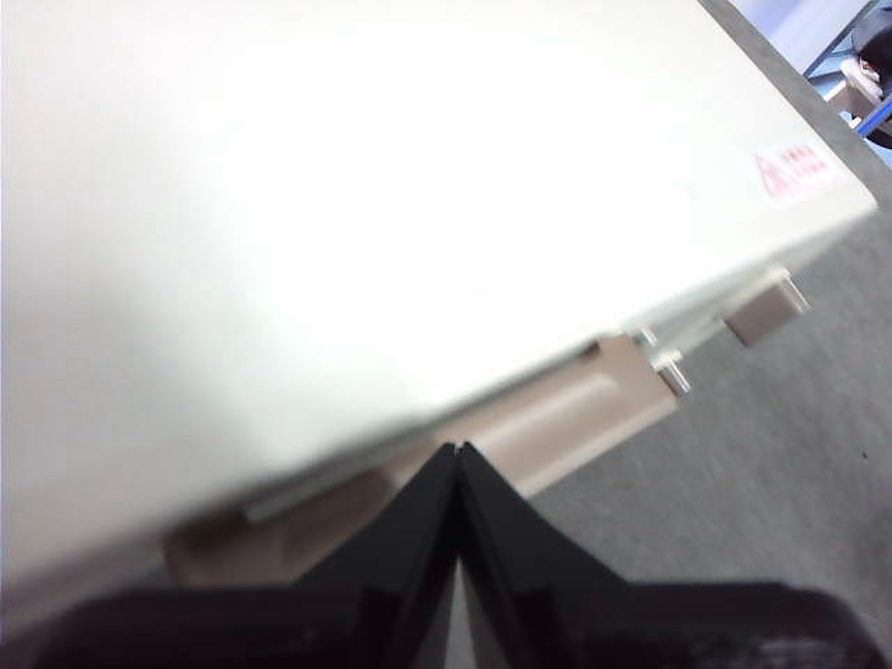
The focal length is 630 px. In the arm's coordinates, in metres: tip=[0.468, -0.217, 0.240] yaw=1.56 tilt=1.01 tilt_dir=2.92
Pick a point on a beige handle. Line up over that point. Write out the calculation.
Beige handle: pixel (556, 418)
Going straight down, the gripper lands at: (435, 518)
Offset right in the picture: about 0.037 m
Offset up in the picture: about 0.034 m
Picture right, in the arm's axes = (cos(yaw), sin(yaw)) = (cos(1.56), sin(1.56)) = (0.011, 1.000)
Picture up, in the arm's axes = (-sin(yaw), cos(yaw)) = (-1.000, 0.011)
Move = offset right * picture right + offset up * picture up = 0.037 * (0.011, 1.000) + 0.034 * (-1.000, 0.011) = (-0.034, 0.037) m
New position = tip + move = (0.468, -0.217) + (-0.034, 0.037) = (0.434, -0.180) m
Length of the move = sqrt((-0.034)^2 + 0.037^2) = 0.050 m
Lined up before moving (within 0.02 m)? 0.050 >= 0.02, so no
